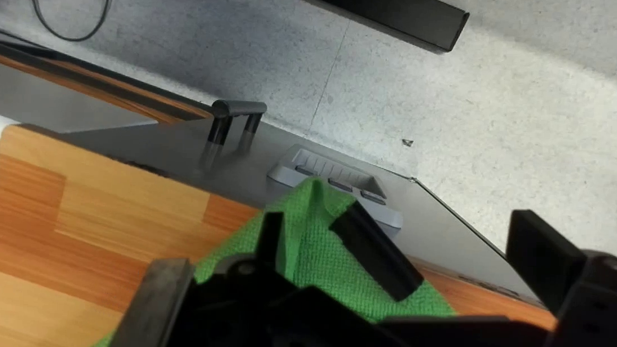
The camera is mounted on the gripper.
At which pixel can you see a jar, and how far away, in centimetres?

not in view

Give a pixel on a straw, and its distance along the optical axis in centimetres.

not in the image

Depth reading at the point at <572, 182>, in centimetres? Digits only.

76.0

